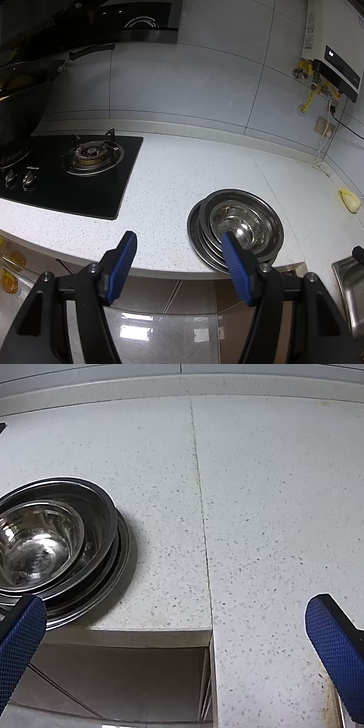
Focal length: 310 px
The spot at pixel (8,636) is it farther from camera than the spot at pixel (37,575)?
nope
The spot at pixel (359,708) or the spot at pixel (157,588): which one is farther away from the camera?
the spot at pixel (157,588)
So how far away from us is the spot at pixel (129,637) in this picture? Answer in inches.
11.6 in
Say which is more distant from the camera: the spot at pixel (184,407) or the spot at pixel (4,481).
the spot at pixel (184,407)
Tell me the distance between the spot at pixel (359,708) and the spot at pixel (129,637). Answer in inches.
9.8 in
